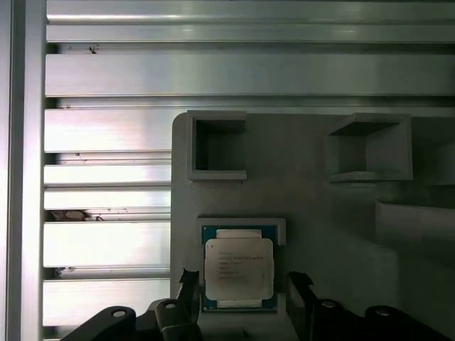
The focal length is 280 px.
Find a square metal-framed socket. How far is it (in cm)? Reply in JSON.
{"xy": [215, 158], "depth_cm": 19.3}
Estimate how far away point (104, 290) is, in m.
0.193
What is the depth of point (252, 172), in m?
0.193
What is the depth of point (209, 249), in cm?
17.6
